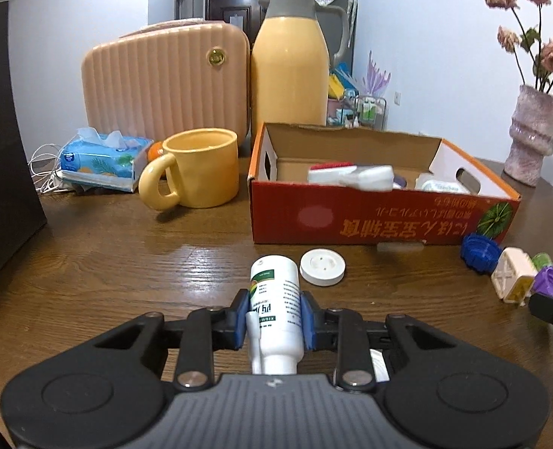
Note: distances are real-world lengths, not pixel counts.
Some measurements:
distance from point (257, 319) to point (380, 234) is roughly 187mm
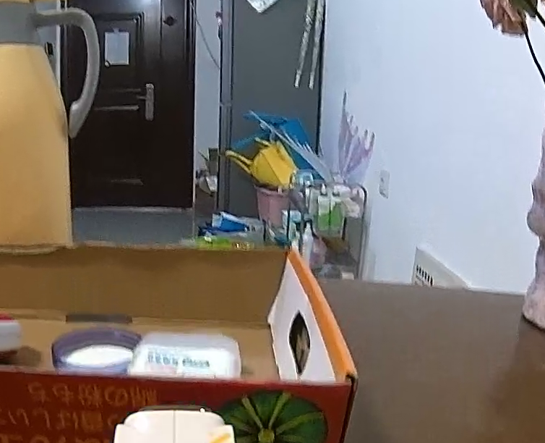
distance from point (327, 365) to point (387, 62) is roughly 1784mm
